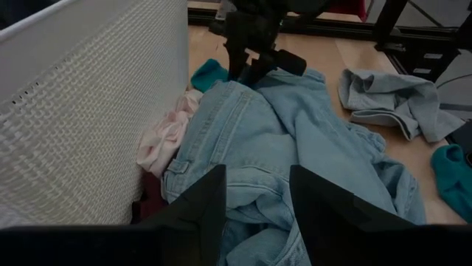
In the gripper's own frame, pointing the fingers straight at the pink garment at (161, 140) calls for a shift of 9.6cm left and 4.1cm down.
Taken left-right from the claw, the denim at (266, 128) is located 2.4cm right.
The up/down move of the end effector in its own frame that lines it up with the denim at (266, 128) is 3.7cm down.
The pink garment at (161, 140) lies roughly 18.3cm from the fingertips.
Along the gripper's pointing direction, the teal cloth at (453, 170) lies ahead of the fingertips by 18.6cm.
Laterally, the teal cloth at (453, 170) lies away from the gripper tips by 27.8cm right.
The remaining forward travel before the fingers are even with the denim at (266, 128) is 18.0cm.
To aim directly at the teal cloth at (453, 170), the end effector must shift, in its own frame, down.
